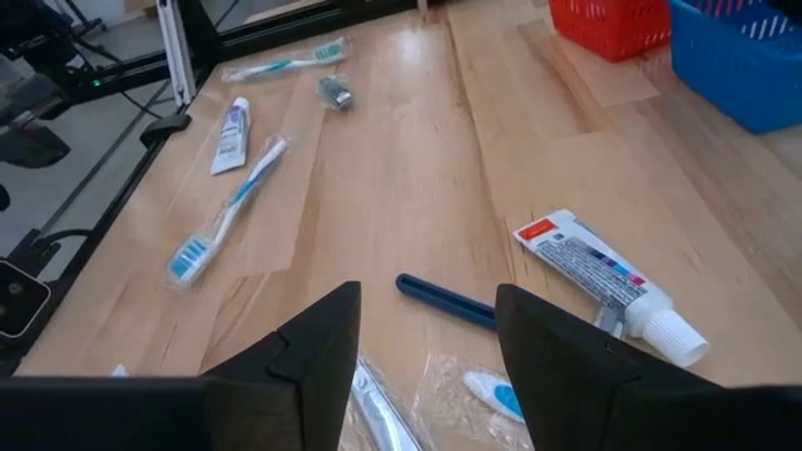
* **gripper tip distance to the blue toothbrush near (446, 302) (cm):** 11.0
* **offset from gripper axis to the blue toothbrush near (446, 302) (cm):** 1.5 to the right / 5.6 down
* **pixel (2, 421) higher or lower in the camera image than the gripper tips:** lower
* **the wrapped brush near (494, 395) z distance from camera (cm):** 18.1
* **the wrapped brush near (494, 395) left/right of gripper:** right
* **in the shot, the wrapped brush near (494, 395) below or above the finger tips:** below
